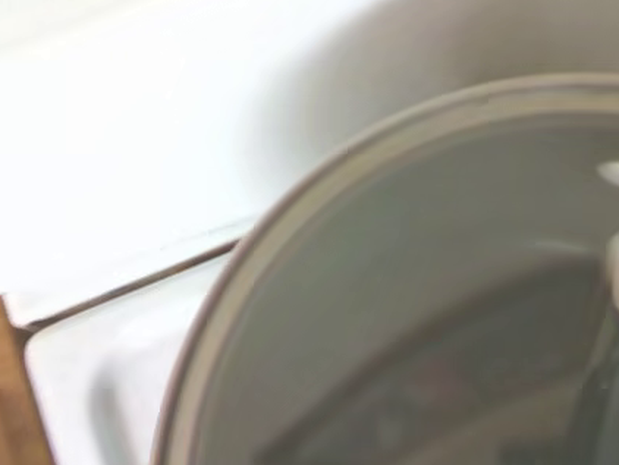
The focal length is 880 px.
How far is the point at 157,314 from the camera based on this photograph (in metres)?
0.30

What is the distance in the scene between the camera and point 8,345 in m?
0.30

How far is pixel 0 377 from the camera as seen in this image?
298 millimetres

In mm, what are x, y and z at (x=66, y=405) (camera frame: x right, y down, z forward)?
(-79, 57, 294)

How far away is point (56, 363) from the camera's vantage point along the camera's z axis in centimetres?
29.7

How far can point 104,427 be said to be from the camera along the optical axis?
0.956 feet

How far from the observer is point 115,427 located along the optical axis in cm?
29.1

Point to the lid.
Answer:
(465,357)

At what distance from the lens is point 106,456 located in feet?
0.95

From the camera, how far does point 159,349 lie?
0.30 metres

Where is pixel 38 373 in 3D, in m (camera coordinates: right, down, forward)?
(-0.089, 0.047, 0.299)
